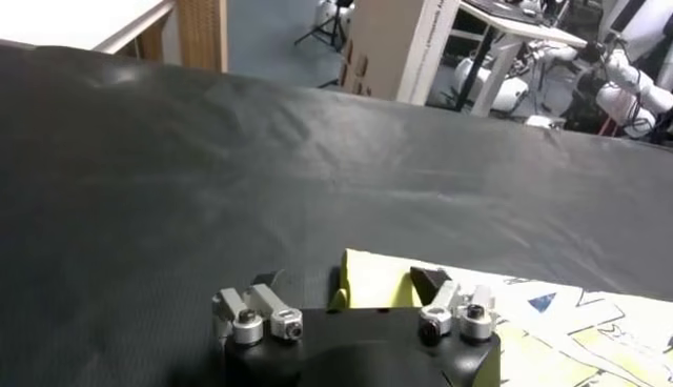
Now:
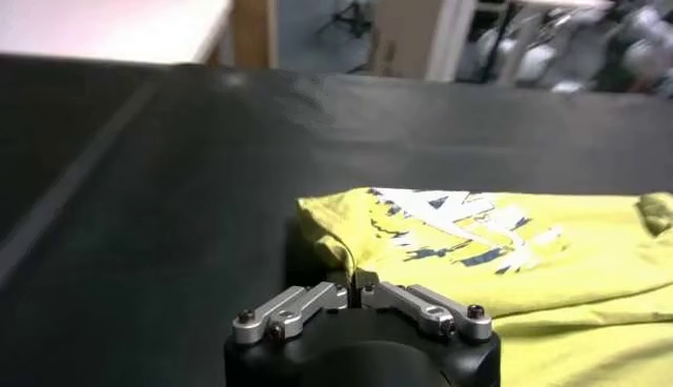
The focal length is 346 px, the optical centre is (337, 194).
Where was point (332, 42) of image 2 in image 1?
[310, 54]
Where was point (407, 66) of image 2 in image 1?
[376, 84]
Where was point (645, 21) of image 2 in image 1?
[617, 63]
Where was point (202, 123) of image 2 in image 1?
[41, 131]
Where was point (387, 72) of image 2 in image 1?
[359, 89]
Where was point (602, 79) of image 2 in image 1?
[570, 117]
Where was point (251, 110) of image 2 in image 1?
[130, 119]
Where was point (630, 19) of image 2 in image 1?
[603, 60]
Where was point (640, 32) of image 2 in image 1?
[613, 73]
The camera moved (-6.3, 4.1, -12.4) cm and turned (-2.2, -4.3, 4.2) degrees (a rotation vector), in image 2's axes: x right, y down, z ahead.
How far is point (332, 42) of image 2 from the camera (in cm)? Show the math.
In image 1: (310, 54)
Lens distortion: small
With the camera's turn undone = (310, 54) rotated by (2.2, 4.3, -4.2) degrees = (325, 40)
Parallax in x = 325 - 332 = -7 px, too small to triangulate
Depth by eye ≈ 302.7 cm
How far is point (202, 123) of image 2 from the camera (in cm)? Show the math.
In image 1: (41, 131)
Lens distortion: small
With the camera's turn undone = (41, 131) rotated by (2.2, 4.3, -4.2) degrees = (78, 141)
Parallax in x = 78 - 202 = -124 px
Pixels from centre = 78 - 337 = -259 px
Depth = (focal length × move right - pixels from centre × move ahead) / parallax = (346 × (-6.3) - (-259) × (-12.4)) / (-124) = (-2179.8 - 3211.6) / (-124) = -5391.4 / (-124) = 43.5 cm
